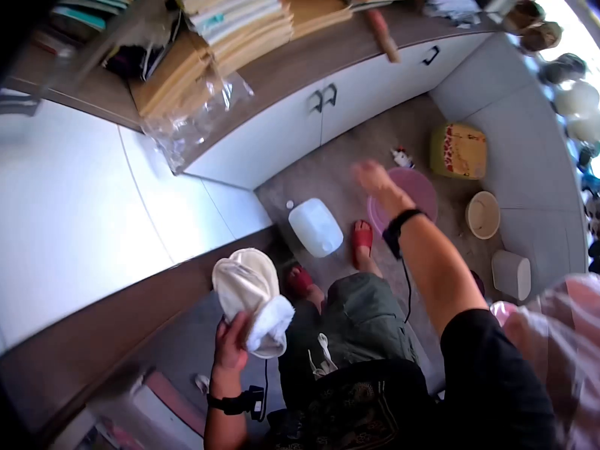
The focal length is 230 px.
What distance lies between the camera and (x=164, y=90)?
1.141 feet

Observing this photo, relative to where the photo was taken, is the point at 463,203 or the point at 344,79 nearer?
the point at 344,79

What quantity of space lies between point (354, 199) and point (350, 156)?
0.743 feet

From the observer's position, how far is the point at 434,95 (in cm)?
92.1

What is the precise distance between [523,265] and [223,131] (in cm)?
148.5

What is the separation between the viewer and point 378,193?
41.2 centimetres

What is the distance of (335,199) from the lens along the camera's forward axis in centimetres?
115.0

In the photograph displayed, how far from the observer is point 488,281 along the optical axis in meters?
1.08

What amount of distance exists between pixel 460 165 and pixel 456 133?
0.525ft

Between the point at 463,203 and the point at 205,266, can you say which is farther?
the point at 463,203

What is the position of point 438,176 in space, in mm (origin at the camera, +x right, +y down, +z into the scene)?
(722, -266, 1036)

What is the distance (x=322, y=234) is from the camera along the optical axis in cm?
84.5

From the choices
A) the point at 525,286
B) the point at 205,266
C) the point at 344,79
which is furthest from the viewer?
the point at 525,286

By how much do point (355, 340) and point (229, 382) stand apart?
31.5 cm

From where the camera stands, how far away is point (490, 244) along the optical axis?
3.473ft

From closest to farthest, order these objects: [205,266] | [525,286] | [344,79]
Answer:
[205,266]
[344,79]
[525,286]

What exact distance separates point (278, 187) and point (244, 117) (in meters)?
0.73

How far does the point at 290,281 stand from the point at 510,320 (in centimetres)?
99.0

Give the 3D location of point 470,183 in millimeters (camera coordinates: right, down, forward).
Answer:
(913, -240, 978)

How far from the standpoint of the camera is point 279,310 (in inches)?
14.40

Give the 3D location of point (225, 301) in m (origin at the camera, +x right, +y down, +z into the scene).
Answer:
(-0.135, 0.133, 0.377)

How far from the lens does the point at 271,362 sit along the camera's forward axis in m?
0.58
